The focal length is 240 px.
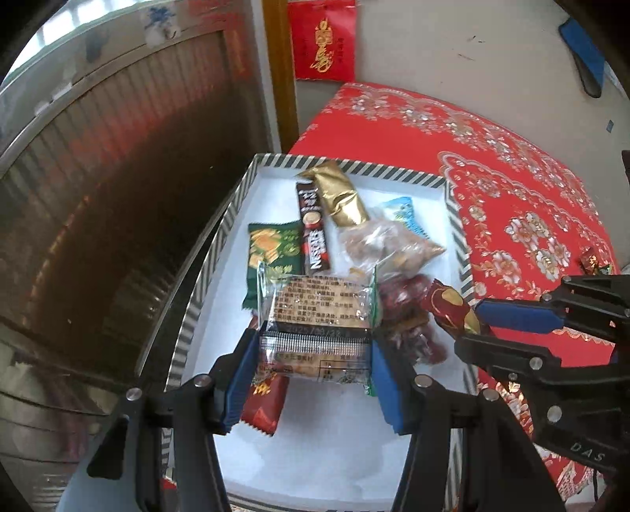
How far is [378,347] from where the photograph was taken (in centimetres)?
9.6

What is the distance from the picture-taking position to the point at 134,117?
0.753 feet

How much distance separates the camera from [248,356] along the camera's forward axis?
92 millimetres

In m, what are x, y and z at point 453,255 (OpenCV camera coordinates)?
(0.140, -0.016, 0.209)

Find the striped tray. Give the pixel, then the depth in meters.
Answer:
[453, 204], 0.215 meters

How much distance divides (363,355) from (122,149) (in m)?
0.39

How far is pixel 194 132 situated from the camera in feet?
1.21

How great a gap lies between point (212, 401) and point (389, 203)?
0.757 feet

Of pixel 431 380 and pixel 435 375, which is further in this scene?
pixel 435 375

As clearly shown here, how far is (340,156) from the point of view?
30.5cm

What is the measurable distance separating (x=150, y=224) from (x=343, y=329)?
0.40 m

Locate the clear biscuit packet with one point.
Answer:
(321, 319)

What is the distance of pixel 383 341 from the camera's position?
101mm

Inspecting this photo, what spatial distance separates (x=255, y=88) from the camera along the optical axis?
1.583 feet

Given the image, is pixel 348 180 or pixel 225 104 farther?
pixel 225 104

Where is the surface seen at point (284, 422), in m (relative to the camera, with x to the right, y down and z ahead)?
(-0.020, 0.113, 0.156)

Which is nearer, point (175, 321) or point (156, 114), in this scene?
point (156, 114)

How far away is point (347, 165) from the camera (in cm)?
24.3

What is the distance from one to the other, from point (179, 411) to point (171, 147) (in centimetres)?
43.0

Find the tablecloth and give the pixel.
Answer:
(512, 189)
